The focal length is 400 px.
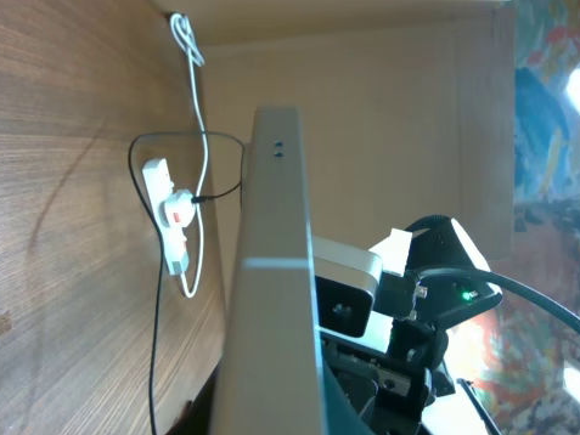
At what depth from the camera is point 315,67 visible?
0.97 m

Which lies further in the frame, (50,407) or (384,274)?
(50,407)

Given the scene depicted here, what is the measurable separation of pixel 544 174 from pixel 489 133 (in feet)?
6.35

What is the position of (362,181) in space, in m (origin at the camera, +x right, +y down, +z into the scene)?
(0.189, -0.093, 1.033)

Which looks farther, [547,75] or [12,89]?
[547,75]

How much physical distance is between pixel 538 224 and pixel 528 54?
1.08 meters

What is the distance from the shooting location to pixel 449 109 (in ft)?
3.27

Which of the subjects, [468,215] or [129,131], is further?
[468,215]

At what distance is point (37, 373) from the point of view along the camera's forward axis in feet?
1.10

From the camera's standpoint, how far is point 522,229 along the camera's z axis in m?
2.63

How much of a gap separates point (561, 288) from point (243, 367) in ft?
10.61

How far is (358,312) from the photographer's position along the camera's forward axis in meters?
0.18

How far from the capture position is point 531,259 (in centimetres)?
266.0

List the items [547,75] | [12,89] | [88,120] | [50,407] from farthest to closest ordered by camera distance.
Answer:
1. [547,75]
2. [88,120]
3. [50,407]
4. [12,89]

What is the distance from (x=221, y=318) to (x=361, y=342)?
0.88 m

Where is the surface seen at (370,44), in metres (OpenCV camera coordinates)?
(0.194, -0.420, 0.960)

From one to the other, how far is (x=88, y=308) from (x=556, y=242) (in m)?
2.97

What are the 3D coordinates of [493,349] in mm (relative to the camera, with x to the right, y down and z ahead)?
(1407, 915, 2760)

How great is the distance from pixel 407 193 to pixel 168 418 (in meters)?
0.76

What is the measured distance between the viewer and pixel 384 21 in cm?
92.2

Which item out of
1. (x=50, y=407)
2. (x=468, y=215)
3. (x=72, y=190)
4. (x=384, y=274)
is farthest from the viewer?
(x=468, y=215)

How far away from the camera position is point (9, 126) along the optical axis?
1.049 feet

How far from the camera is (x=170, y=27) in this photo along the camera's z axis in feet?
2.48
